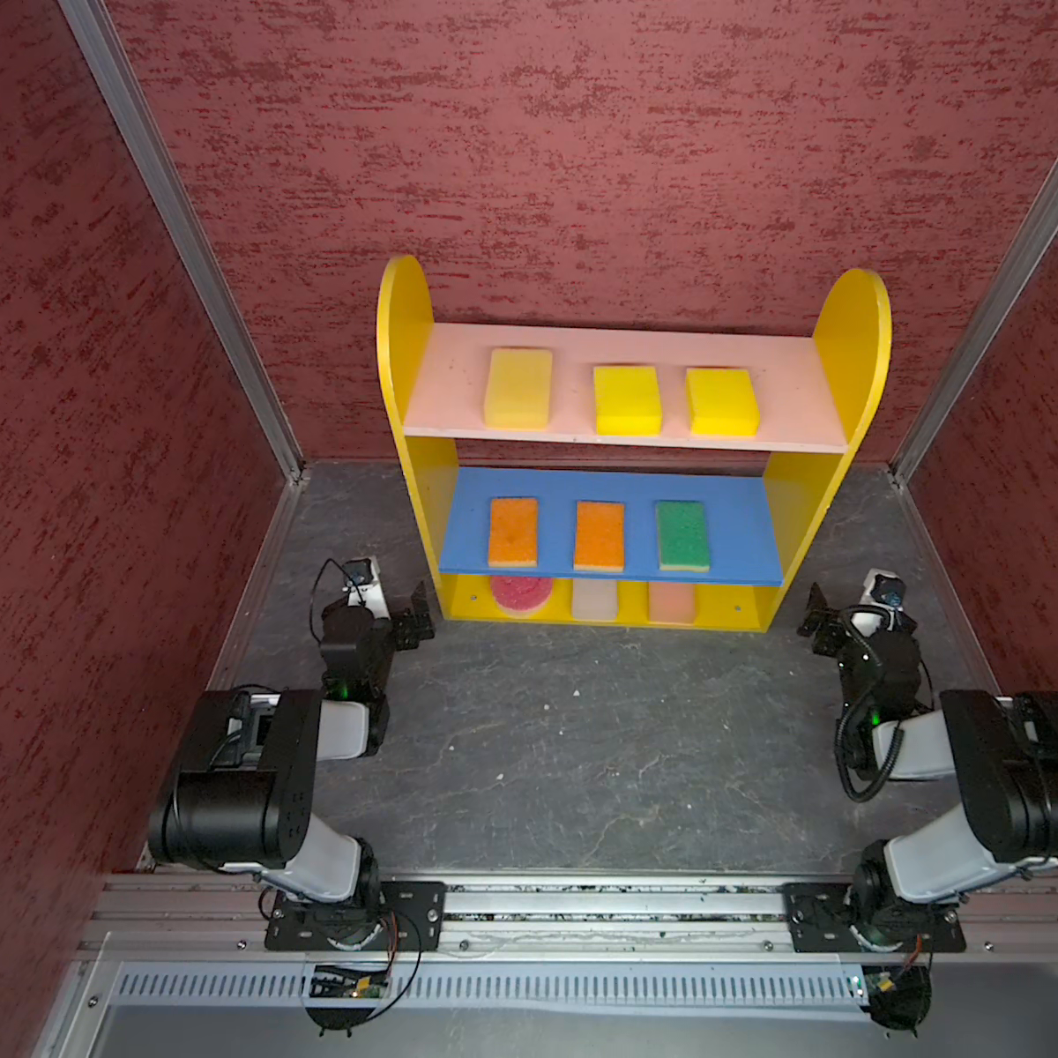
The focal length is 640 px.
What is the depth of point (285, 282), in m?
0.983
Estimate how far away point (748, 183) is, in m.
0.863
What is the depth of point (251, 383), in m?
1.101
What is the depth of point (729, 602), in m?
1.021
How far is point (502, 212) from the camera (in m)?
0.894
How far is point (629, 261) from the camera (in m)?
0.941
